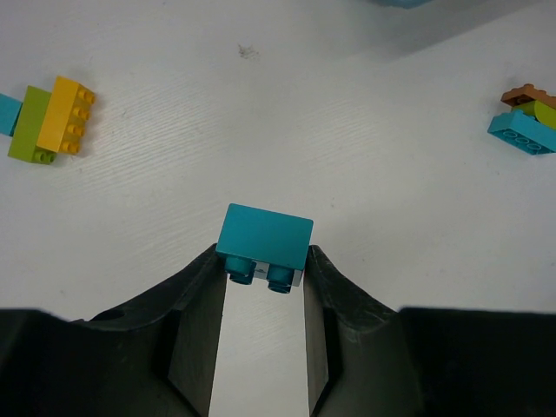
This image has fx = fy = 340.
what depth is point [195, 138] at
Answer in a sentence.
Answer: The range from the camera to point [195, 138] is 33.7cm.
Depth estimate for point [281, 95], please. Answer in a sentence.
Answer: The distance between the lens and point [281, 95] is 34.3cm.
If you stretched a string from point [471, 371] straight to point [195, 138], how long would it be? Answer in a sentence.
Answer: The Euclidean distance from point [471, 371] to point [195, 138] measures 33.3cm.
